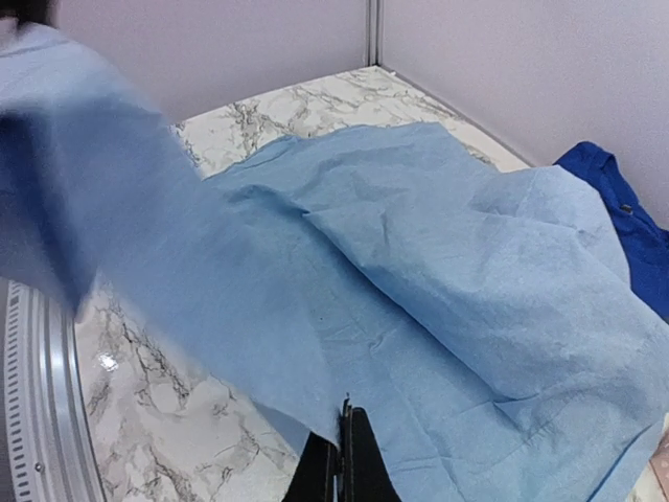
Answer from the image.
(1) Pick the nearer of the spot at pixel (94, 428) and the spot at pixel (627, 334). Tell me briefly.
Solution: The spot at pixel (627, 334), it seems.
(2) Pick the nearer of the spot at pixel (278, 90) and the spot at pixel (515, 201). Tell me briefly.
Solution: The spot at pixel (515, 201), it seems.
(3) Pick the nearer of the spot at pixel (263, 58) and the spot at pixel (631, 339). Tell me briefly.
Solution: The spot at pixel (631, 339), it seems.
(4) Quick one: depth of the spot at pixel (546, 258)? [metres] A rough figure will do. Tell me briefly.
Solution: 0.25 metres, roughly.
